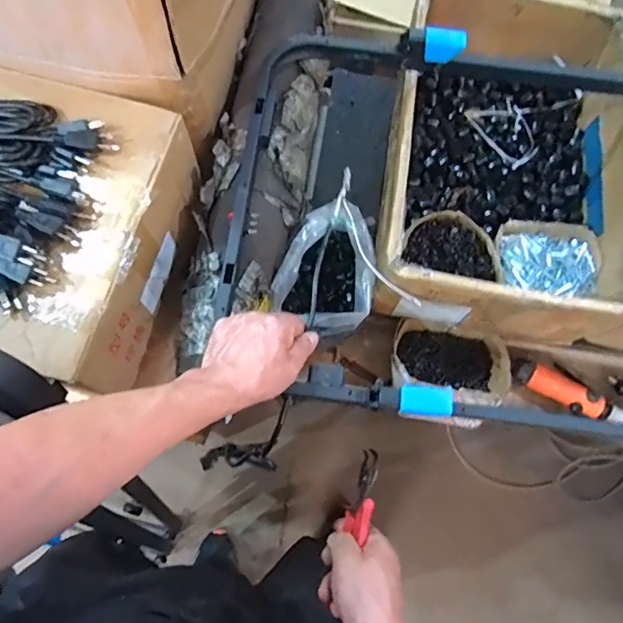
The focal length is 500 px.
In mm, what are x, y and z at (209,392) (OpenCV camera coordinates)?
(-94, 74, 465)

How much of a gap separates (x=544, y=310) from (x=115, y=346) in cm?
55.0

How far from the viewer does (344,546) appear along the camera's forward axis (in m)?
0.526

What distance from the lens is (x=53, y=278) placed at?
0.535 metres

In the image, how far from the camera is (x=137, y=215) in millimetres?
557

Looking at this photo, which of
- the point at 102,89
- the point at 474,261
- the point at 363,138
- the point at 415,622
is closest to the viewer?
the point at 102,89

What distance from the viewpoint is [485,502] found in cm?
136.4

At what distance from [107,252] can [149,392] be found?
195 mm

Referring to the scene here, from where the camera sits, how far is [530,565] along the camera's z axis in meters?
1.309

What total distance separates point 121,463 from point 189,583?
0.895 ft

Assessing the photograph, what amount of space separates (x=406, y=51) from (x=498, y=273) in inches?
13.36

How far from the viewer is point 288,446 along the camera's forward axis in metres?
1.379

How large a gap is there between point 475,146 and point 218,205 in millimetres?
495

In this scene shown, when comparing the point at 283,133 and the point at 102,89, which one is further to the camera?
the point at 283,133

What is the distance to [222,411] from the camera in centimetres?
47.7

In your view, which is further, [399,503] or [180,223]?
[399,503]

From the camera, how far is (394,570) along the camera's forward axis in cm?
51.3

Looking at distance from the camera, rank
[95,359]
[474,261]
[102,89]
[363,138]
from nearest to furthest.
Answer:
[95,359], [102,89], [474,261], [363,138]

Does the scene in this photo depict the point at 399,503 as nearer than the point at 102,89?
No

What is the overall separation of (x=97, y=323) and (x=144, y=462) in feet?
0.589

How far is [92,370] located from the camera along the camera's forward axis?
540mm

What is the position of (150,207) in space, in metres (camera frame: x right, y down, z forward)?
(-0.184, -0.120, 0.570)

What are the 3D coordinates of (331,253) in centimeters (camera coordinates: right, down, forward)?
(3.0, -8.7, 75.0)
